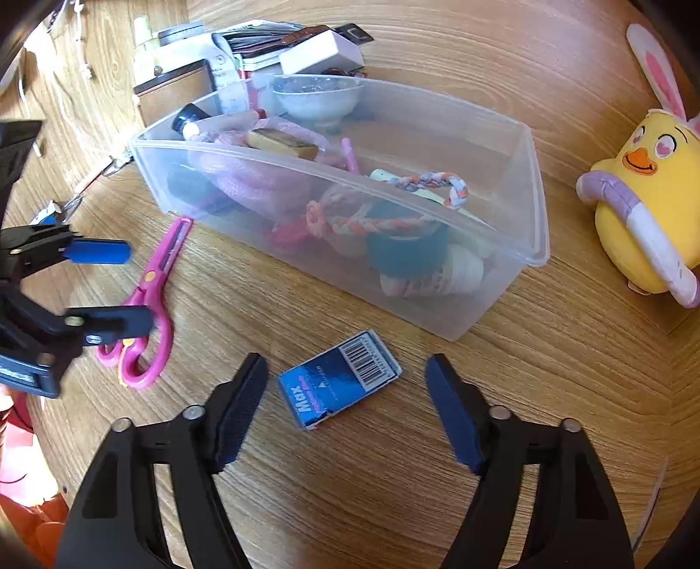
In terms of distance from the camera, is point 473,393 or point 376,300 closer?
point 473,393

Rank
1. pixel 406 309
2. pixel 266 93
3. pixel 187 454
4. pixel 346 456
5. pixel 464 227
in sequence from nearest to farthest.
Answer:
1. pixel 187 454
2. pixel 464 227
3. pixel 346 456
4. pixel 406 309
5. pixel 266 93

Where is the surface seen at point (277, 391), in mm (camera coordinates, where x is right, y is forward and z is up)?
(-31, 117, -47)

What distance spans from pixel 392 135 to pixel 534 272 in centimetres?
16.6

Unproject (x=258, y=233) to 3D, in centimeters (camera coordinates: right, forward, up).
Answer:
(-4.9, 14.7, 3.3)

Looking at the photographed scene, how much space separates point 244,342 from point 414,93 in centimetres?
21.5

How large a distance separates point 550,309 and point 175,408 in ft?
0.742

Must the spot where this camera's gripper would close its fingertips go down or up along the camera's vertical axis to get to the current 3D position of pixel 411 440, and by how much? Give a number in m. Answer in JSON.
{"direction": "down", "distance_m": 0.029}

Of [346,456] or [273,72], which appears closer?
[346,456]

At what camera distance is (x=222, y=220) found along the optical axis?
159mm

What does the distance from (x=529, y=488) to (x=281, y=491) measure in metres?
0.118

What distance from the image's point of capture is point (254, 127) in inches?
6.30

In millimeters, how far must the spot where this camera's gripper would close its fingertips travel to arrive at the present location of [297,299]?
45

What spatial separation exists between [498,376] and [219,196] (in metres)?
0.180

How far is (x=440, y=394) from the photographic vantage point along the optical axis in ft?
0.299

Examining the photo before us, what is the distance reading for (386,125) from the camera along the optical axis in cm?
20.7

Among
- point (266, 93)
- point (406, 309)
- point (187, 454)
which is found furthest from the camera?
point (266, 93)

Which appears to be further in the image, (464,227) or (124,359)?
(124,359)

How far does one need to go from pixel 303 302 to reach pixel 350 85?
0.634ft

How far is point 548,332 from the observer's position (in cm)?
12.9

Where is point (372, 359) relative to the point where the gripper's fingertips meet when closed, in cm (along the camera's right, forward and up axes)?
(1.1, -1.1, 0.6)

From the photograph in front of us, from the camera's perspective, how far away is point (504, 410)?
6.9 cm

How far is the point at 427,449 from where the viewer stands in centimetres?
10.0

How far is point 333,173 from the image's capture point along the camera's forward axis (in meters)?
0.085

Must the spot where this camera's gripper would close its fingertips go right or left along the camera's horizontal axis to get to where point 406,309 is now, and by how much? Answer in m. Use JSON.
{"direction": "right", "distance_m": 0.029}

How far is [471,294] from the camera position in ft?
0.315

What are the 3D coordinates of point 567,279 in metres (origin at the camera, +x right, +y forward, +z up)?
(0.167, 0.151, 0.009)
